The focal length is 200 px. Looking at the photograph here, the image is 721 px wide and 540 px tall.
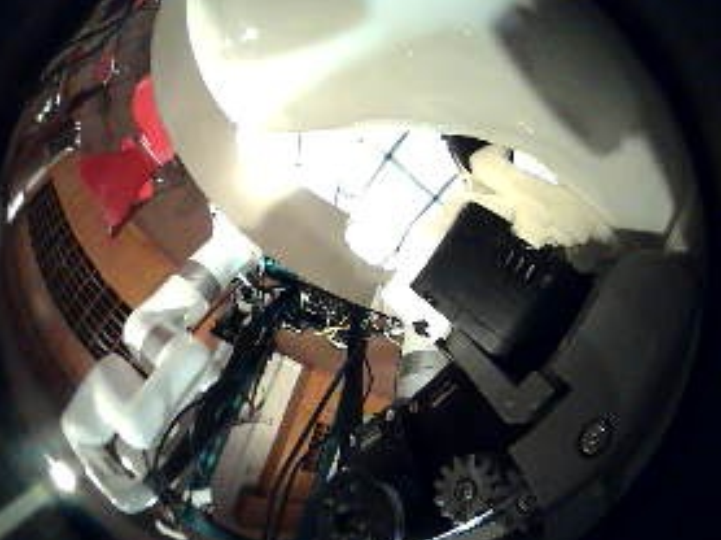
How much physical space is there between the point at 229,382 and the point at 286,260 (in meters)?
0.21

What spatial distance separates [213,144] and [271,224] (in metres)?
0.14

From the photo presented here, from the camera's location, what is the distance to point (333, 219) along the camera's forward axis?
23.9 cm

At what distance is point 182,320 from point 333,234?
11.40 inches

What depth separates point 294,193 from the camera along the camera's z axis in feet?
0.73

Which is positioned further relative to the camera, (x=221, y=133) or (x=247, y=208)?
(x=247, y=208)

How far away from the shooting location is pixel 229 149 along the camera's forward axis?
0.19m

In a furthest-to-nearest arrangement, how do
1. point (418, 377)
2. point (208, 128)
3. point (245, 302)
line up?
1. point (245, 302)
2. point (418, 377)
3. point (208, 128)

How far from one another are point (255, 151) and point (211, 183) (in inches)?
4.62

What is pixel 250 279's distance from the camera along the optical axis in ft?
1.47

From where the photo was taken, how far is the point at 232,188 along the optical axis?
232mm

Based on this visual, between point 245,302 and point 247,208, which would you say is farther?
point 245,302

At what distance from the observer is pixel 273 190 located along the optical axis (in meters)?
0.23

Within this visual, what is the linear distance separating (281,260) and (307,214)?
105 mm

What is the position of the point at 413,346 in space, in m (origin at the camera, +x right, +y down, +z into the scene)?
(0.090, 0.129, 0.318)

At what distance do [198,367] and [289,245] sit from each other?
22.4 centimetres

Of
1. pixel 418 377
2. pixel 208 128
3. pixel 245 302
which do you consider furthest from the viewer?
pixel 245 302

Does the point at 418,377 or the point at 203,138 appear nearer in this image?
the point at 203,138

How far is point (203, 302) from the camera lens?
0.28 m

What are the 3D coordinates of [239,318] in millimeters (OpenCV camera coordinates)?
(-352, 145, 513)

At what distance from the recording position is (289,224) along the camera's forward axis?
0.838 feet

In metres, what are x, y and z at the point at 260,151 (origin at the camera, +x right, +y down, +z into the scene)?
(-0.108, -0.129, 0.178)

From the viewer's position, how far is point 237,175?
0.715 ft
